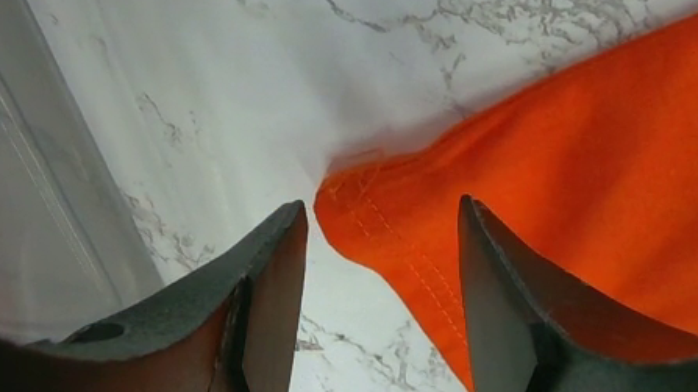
Which side would I find the orange cloth near column 692, row 171 on relative to my fingers, left or right?
From the hand's current position, the orange cloth near column 692, row 171 is to the right.
How far must you still advance to be level with the orange cloth near column 692, row 171? No need to be exact.
The along-axis distance from the fingertips to the orange cloth near column 692, row 171 works out to 0.01 m.
